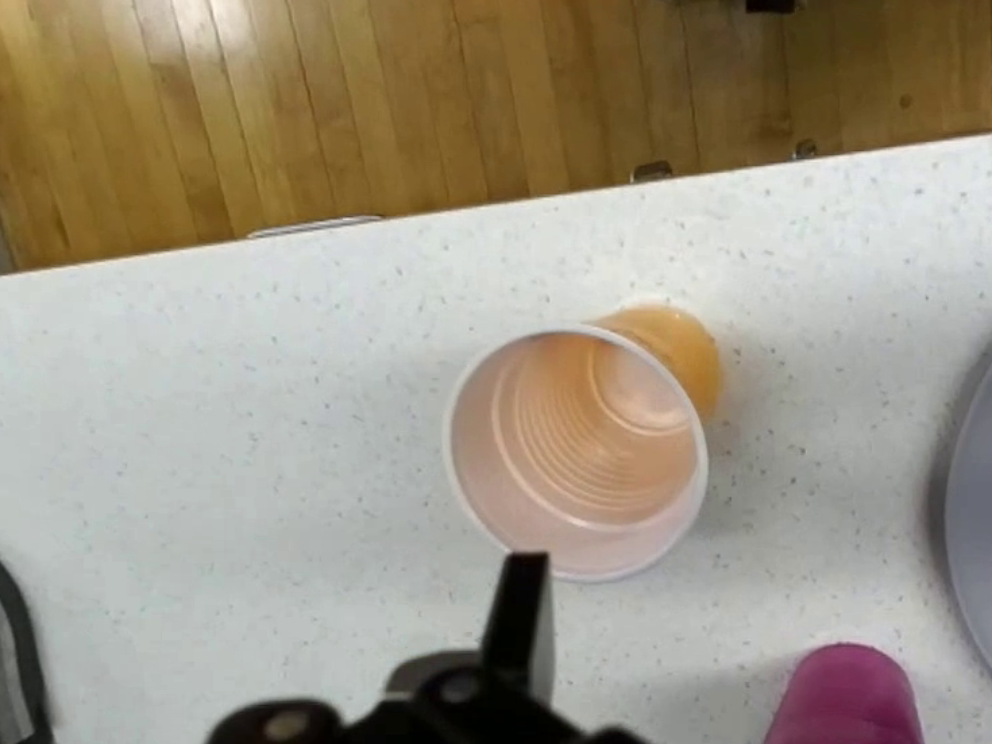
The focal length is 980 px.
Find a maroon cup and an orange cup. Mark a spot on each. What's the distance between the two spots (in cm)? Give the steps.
Maroon cup: at (846, 709), depth ≈ 39.0 cm
Orange cup: at (579, 453), depth ≈ 40.7 cm
Difference across the image ≈ 14.7 cm
Depth difference = 40.7 − 39.0 = 1.7 cm
Total distance = √(difference across the image² + depth difference²) = √(14.7² + 1.7²) = 14.8 cm
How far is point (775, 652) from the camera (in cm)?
46.7
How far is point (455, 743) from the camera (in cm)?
10.3
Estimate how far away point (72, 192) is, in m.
1.51
